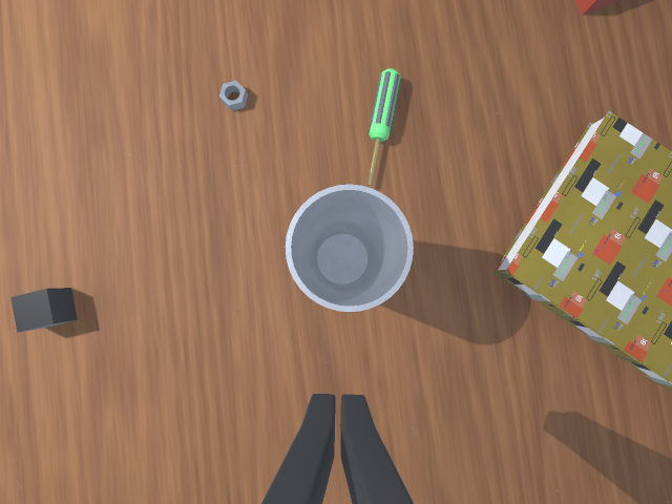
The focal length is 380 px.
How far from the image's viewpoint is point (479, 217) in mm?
316

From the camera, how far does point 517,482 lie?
30.1cm

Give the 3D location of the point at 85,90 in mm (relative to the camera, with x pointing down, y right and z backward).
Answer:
(-137, -213, -318)

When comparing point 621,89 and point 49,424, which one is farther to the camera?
point 621,89

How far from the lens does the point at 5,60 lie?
12.57 inches

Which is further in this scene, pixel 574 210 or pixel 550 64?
pixel 550 64

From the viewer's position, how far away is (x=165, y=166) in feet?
1.033

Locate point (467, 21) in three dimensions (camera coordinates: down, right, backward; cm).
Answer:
(-20.2, 11.5, -32.9)

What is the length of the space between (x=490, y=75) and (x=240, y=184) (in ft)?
0.771

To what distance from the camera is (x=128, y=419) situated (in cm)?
29.9

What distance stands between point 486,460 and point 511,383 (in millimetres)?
64

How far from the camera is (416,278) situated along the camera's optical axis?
1.021 feet

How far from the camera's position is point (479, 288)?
1.022 feet

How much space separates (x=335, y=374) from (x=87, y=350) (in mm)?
201

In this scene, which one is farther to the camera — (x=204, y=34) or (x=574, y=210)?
(x=204, y=34)

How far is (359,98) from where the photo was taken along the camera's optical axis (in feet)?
1.056

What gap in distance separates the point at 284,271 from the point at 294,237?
0.361 ft
